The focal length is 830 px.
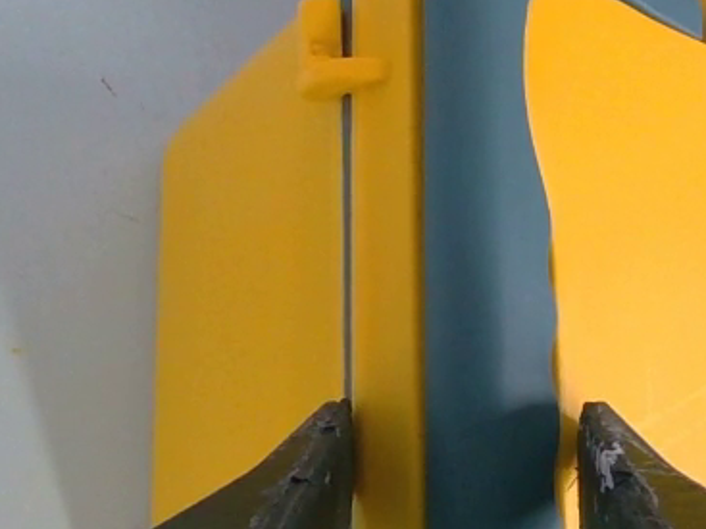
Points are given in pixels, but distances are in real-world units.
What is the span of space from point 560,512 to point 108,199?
0.590 feet

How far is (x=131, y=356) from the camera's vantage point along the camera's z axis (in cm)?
26.2

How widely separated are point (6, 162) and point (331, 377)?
0.466 feet

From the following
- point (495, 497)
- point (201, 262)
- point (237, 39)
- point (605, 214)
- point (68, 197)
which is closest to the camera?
point (495, 497)

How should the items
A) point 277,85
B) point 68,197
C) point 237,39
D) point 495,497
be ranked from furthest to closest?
point 237,39 > point 68,197 > point 277,85 > point 495,497

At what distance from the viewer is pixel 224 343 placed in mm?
214

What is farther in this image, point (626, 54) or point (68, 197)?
point (68, 197)

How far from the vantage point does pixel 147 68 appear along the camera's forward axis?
0.282 meters

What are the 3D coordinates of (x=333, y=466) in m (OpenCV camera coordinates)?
(-0.003, 0.030, 0.122)

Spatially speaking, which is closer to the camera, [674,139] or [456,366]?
[456,366]

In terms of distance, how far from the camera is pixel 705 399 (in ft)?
0.549

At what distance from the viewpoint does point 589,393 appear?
0.148 m

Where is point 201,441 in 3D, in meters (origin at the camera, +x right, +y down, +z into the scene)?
(-0.039, 0.047, 0.223)

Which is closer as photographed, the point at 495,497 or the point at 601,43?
the point at 495,497

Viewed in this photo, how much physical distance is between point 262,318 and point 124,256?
8.9 cm

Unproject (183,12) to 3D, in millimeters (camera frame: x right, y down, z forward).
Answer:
(-55, -84, 293)

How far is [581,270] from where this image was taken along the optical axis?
15.3cm

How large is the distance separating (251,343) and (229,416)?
0.021 m

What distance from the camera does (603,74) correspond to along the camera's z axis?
16.6cm

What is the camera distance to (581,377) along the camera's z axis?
0.486ft

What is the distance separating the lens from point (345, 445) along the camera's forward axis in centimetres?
13.2

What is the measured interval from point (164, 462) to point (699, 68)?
18.2 centimetres
